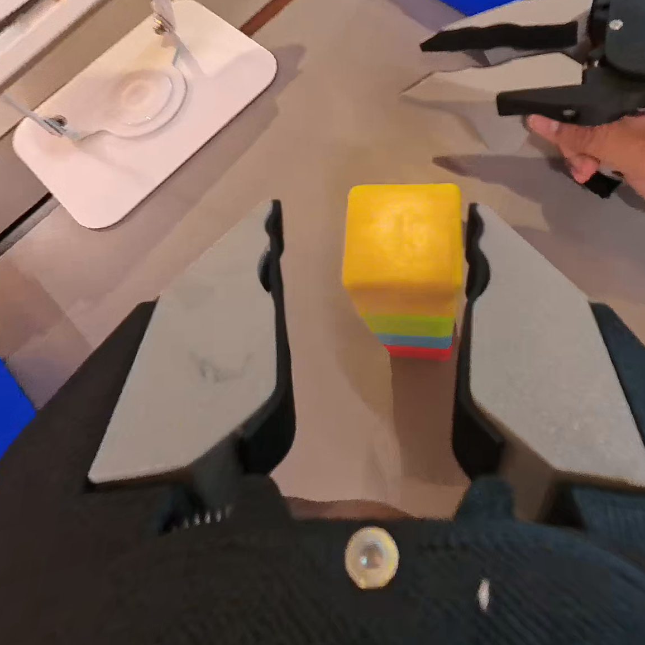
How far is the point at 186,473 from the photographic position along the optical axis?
0.069 metres

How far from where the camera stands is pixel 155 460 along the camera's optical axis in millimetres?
71

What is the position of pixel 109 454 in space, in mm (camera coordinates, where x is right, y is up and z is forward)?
(-29, -17, 73)

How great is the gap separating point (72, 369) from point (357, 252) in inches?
11.92

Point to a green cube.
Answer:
(411, 324)

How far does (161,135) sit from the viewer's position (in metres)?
0.400

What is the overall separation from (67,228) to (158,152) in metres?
0.099

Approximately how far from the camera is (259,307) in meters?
0.094

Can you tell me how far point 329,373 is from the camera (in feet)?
1.064

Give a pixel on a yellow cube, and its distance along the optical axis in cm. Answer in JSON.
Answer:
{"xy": [402, 235], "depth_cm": 14.3}

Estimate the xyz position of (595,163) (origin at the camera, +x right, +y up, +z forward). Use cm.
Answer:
(16.5, 9.7, 23.9)

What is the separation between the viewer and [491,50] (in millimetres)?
243

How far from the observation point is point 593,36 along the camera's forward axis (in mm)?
204

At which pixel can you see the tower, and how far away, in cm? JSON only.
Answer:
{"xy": [411, 279], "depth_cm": 14.0}

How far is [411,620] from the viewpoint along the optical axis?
0.051 m
